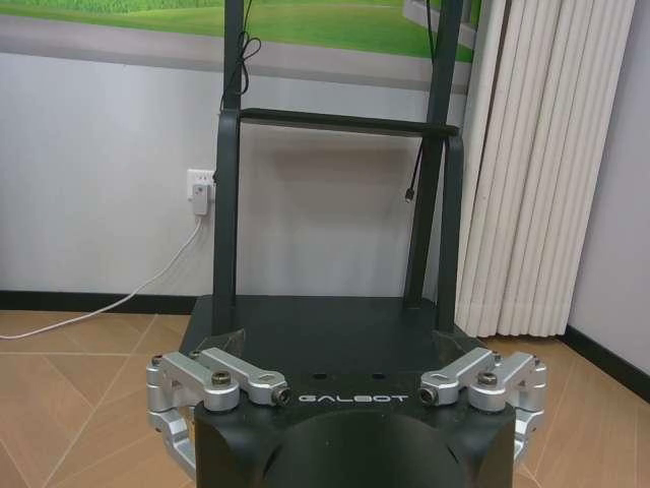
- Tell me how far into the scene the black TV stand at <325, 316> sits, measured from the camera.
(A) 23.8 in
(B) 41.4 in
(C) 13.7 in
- (B)
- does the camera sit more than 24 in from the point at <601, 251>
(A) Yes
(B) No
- (A)
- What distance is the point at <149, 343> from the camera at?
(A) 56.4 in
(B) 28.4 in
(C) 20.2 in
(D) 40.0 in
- (D)
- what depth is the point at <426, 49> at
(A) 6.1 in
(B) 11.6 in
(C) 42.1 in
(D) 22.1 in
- (C)
